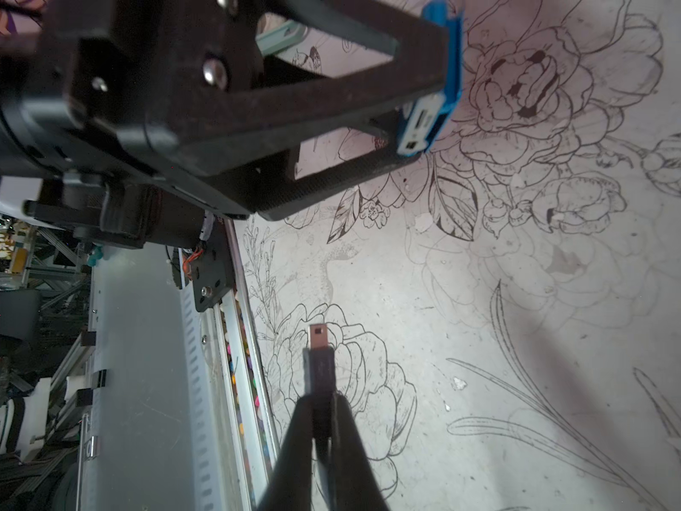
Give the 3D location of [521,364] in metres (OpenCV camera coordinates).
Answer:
(0.086, 0.049, 0.145)

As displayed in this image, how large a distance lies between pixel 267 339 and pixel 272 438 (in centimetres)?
7.4

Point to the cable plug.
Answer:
[319,354]

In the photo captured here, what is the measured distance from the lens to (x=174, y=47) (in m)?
0.067

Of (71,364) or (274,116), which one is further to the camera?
(71,364)

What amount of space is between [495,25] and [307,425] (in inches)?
8.77

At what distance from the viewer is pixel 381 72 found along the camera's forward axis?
0.077 m

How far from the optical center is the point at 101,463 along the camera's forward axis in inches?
17.90

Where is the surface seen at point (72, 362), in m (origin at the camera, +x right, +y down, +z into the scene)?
(-0.592, 0.220, 0.595)

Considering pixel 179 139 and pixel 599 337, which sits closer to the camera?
pixel 179 139

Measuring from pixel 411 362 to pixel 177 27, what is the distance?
0.177m

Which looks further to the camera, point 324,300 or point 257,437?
point 257,437

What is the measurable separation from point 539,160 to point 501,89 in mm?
47

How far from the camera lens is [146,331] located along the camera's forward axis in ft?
1.391

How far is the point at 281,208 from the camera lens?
130 mm

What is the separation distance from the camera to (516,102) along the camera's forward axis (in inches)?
6.44

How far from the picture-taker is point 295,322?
23.9 centimetres

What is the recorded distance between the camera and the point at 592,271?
0.442ft
